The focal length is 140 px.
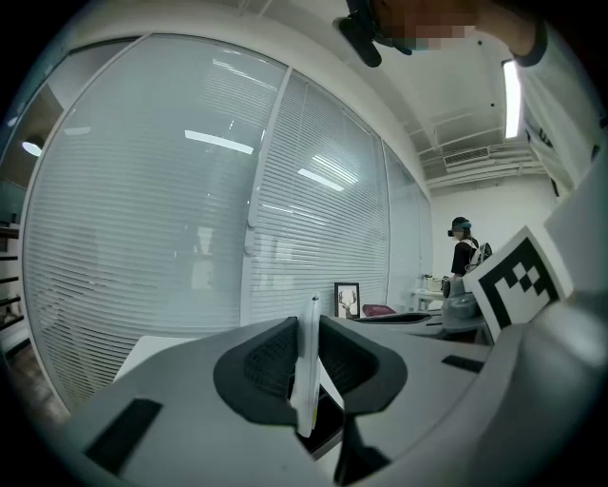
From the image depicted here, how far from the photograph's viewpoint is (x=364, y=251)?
0.920 m

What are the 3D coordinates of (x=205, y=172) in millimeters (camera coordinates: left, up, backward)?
(363, 263, -423)

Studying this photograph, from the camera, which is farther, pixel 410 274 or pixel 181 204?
pixel 410 274

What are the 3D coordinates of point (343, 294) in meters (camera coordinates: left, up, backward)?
(-0.196, -0.260, -0.725)

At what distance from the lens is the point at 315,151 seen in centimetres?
72.2

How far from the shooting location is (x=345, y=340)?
0.071 metres

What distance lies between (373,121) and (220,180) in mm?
1706

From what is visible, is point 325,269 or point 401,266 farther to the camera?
point 401,266

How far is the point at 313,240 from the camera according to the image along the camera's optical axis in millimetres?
690

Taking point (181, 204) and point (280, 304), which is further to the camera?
point (280, 304)

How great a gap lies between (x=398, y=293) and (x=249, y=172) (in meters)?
1.544

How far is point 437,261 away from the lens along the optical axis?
2.182 meters

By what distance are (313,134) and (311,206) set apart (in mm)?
460

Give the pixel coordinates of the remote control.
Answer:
(307, 367)

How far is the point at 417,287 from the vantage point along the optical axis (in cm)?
163.5

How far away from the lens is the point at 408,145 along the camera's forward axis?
1900mm

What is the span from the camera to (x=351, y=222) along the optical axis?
853mm

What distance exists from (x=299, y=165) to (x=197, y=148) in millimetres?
458
